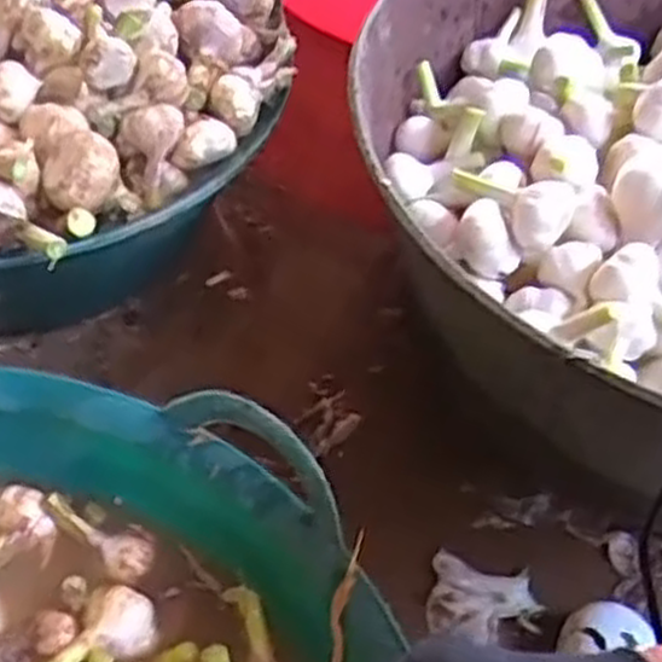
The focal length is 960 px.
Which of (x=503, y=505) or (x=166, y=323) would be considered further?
(x=166, y=323)

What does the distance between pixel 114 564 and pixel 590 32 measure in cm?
67.1

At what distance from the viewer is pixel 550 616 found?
2.382 feet

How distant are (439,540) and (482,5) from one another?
493mm

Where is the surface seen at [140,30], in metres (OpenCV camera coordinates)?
(-0.155, -0.243, 0.776)

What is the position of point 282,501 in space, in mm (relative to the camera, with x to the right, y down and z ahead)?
(-30, 104, 584)

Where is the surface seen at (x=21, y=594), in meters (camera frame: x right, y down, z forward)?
(-0.196, 0.167, 0.586)

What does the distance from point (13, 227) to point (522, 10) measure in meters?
0.532

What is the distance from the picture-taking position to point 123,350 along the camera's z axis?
34.14 inches

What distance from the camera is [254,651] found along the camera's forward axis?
1.894 ft

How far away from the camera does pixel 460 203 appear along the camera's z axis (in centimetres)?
78.1

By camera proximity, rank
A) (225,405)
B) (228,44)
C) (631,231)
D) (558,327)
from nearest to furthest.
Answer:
(225,405)
(558,327)
(631,231)
(228,44)

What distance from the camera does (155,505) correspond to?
63.1cm

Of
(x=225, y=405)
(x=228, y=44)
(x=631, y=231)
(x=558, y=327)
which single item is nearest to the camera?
(x=225, y=405)

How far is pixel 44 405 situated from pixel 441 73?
1.665 feet

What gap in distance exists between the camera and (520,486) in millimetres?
793

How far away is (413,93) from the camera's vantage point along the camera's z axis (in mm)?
876

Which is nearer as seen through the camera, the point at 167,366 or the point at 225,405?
the point at 225,405

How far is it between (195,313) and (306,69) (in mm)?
363

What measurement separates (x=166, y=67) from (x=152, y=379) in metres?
0.285

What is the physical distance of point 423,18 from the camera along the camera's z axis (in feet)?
2.836

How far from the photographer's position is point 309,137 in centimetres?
110.4
